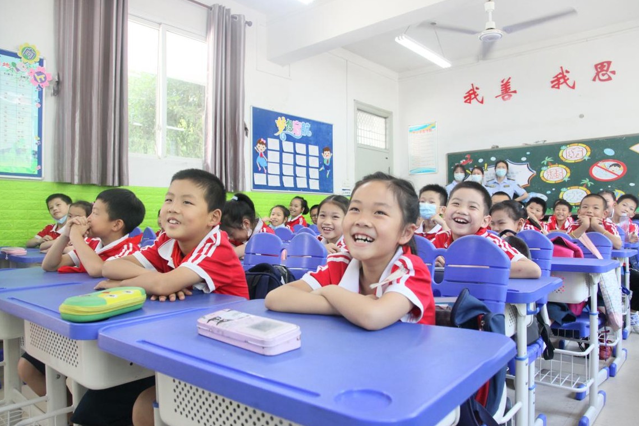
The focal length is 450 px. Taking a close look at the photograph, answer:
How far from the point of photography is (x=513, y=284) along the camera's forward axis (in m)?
1.69

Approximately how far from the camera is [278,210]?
576 centimetres

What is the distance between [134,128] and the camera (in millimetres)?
5025

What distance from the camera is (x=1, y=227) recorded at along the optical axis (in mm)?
4039

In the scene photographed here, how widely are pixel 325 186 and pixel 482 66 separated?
3.40 meters

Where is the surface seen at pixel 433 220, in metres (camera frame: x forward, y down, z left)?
(3.31, 0.06, -0.84)

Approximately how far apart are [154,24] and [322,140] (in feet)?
9.53

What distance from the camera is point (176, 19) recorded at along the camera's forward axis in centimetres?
533

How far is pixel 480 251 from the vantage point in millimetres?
1526

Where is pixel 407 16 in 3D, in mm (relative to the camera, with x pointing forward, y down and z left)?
(5048, -2211, -992)

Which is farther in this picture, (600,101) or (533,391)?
(600,101)

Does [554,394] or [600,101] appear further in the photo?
[600,101]

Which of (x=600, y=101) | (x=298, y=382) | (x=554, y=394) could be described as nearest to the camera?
(x=298, y=382)

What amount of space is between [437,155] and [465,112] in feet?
2.86

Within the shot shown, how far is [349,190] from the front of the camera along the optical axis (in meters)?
7.63

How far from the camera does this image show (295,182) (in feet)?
21.9

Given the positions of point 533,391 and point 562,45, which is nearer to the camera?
point 533,391

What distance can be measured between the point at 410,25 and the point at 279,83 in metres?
2.06

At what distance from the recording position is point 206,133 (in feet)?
18.0

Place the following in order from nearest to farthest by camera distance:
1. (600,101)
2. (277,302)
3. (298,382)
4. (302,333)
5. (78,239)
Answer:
(298,382), (302,333), (277,302), (78,239), (600,101)

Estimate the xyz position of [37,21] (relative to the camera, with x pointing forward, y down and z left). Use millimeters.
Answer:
(4289, -1823, 2676)

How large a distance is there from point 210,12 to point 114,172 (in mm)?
2448

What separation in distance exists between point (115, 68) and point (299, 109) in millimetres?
2808
